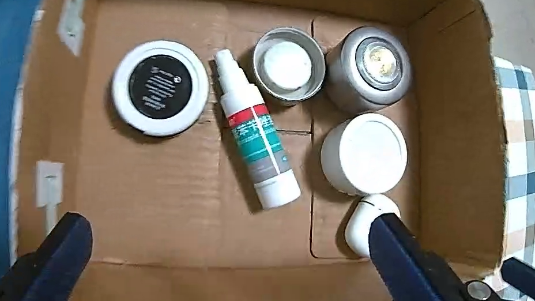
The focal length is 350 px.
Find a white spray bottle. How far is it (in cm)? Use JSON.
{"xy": [254, 138], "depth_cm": 26.1}
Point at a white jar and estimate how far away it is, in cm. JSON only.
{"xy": [367, 151], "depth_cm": 25.9}
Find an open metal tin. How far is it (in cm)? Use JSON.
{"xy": [289, 66], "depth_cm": 28.1}
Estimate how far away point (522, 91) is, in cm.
35.9
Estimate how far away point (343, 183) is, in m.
0.263
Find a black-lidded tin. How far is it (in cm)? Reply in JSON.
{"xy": [161, 87], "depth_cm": 25.5}
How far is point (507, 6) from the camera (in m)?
1.380
